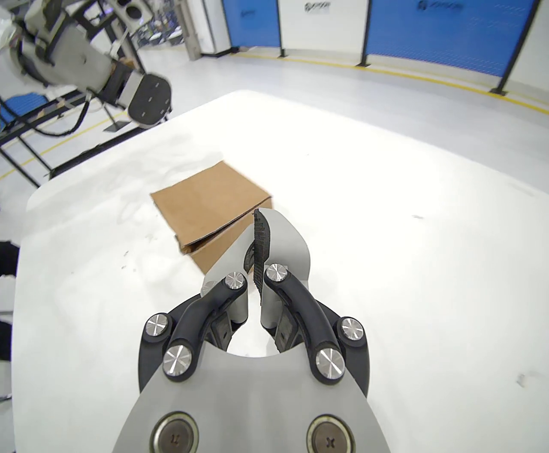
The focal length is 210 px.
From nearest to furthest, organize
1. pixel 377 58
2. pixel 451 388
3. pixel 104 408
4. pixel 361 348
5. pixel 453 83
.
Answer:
pixel 361 348 < pixel 451 388 < pixel 104 408 < pixel 453 83 < pixel 377 58

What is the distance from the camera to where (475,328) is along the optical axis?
0.150m

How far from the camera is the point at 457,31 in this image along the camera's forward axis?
4.847ft

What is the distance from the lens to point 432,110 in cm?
146.9

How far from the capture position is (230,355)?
60 mm

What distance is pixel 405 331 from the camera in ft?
0.524

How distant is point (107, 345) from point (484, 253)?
374 mm

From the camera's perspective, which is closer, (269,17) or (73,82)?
(73,82)

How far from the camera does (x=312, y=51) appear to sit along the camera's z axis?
7.996ft

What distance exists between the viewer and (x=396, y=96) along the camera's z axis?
1.680 meters

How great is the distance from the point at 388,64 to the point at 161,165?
8.834 feet

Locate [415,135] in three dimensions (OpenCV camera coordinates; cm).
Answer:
(104.1, -59.4, 132.0)

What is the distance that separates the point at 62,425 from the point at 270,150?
0.394m

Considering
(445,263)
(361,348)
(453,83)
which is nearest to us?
(361,348)

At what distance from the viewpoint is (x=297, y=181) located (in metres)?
0.294

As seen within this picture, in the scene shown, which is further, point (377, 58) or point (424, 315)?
point (377, 58)

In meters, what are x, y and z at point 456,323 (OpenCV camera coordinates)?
(0.159, 0.080, 0.155)

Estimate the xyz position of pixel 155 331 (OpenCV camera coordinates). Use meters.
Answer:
(-0.034, 0.035, 0.068)

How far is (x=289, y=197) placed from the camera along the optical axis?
0.276 m

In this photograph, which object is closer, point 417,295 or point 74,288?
point 417,295

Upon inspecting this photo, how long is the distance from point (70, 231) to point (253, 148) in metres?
0.317

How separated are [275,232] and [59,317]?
27.7cm

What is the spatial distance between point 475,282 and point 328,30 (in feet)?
9.951
